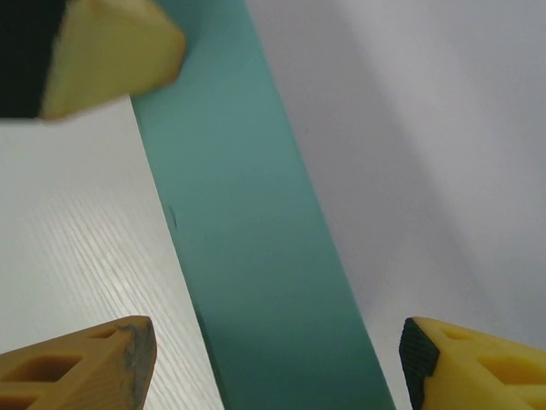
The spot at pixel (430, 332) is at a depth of 8.0cm.
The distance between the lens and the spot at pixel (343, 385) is 9.5cm.
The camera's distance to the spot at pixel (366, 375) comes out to 9.5cm.
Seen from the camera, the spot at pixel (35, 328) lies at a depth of 20.4cm.
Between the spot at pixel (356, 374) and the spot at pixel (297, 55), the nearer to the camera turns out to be the spot at pixel (356, 374).
